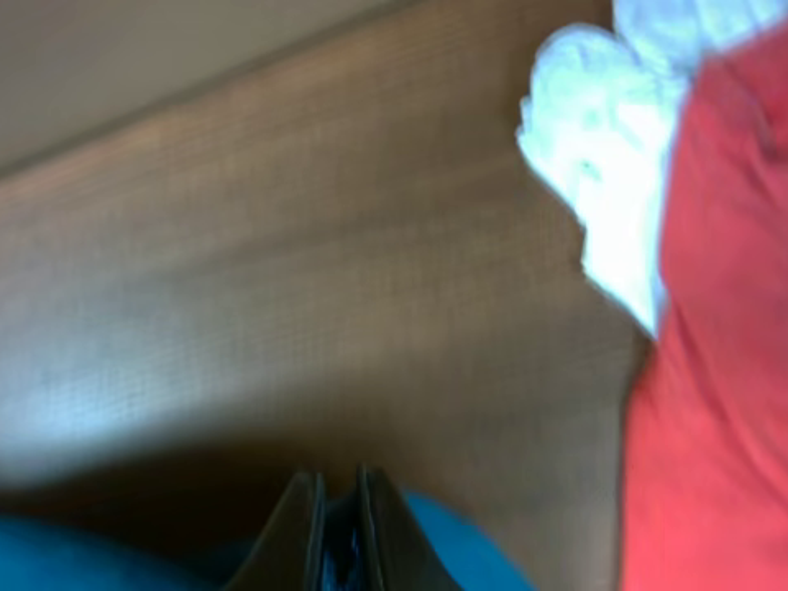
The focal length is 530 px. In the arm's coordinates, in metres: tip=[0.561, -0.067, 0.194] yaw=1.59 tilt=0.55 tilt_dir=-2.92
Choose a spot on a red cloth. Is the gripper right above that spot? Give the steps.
Red cloth: pixel (752, 499)
Going straight down, the gripper lands at: (397, 397)
Gap right in the image: about 0.172 m
Gap up in the image: about -0.046 m
Image right, in the arm's axes = (cos(yaw), sin(yaw)) = (cos(1.59), sin(1.59)) = (-0.019, 1.000)
Image up, in the arm's axes = (-sin(yaw), cos(yaw)) = (-1.000, -0.019)
Move = gap right * image right + gap up * image up = 0.172 * (-0.019, 1.000) + (-0.046) * (-1.000, -0.019) = (0.043, 0.173) m
Target = tip + move = (0.561, -0.067) + (0.043, 0.173) = (0.604, 0.106) m
Length of the move = sqrt(0.043^2 + 0.173^2) = 0.178 m
Lined up (within 0.02 m)? 0.178 >= 0.02, so no
